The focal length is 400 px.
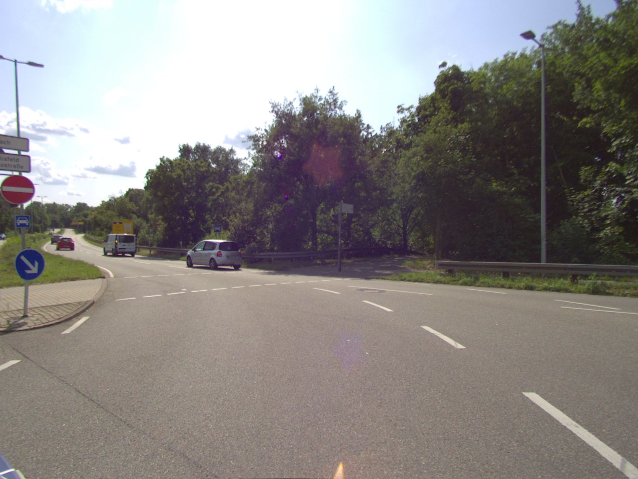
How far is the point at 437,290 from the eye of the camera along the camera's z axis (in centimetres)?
1232

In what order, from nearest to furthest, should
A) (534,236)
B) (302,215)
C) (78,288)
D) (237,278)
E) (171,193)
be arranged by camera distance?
(78,288), (237,278), (534,236), (302,215), (171,193)

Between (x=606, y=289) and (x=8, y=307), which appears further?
(x=606, y=289)

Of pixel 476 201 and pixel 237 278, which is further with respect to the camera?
pixel 476 201

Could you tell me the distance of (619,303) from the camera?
981cm

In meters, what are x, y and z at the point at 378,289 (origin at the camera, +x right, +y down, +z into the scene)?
(1.79, 1.51, 12.39)

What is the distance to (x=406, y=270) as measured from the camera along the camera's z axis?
20265 mm

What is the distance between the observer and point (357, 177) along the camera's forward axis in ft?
88.2

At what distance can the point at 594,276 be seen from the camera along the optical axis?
14777mm

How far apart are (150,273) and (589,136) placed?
79.3 feet

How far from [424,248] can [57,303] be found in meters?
40.6

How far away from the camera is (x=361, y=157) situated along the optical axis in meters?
28.8

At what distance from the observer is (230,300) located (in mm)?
9690

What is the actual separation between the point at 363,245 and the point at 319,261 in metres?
7.26

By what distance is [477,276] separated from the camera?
14887 mm

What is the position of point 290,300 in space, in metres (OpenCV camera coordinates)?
(-0.71, 1.44, 9.63)

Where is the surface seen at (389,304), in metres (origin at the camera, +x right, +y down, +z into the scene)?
(1.60, 1.44, 9.29)

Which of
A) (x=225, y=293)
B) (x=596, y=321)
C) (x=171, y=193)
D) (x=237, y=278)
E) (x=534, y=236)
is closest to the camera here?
(x=596, y=321)

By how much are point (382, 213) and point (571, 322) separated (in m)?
31.4

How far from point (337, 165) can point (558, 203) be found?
13570mm

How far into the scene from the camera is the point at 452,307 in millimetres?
8784

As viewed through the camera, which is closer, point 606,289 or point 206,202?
point 606,289

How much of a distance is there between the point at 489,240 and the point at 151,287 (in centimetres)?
1441
